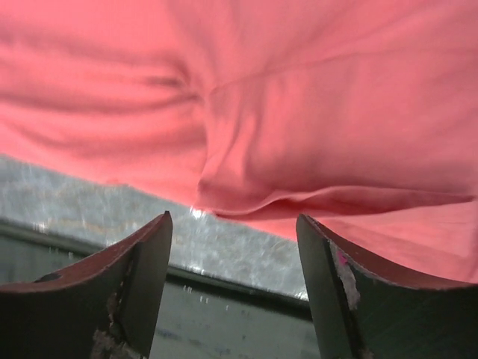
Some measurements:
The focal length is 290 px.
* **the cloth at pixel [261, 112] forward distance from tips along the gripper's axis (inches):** 3.9
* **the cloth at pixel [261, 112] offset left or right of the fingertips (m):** 0.021 to the right
